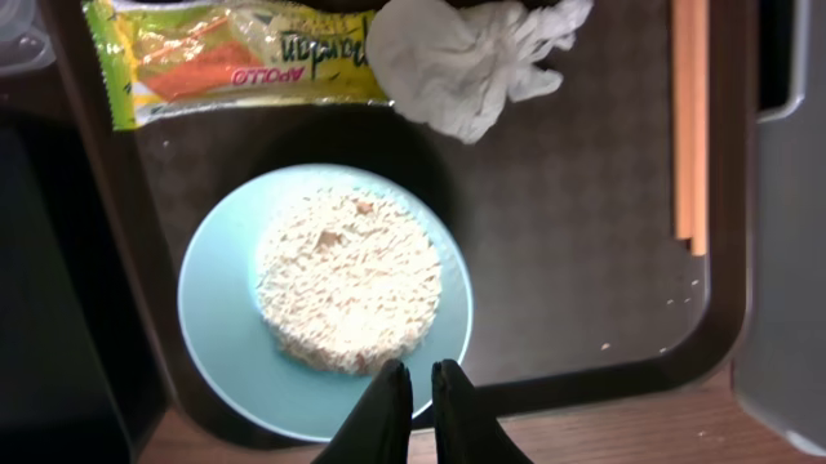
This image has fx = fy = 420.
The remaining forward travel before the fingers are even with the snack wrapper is 130 mm.
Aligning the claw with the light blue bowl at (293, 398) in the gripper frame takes 57 mm left and 84 mm down.
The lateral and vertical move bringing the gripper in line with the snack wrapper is 97 mm left and 62 mm up.
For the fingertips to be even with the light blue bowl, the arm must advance 70 mm.
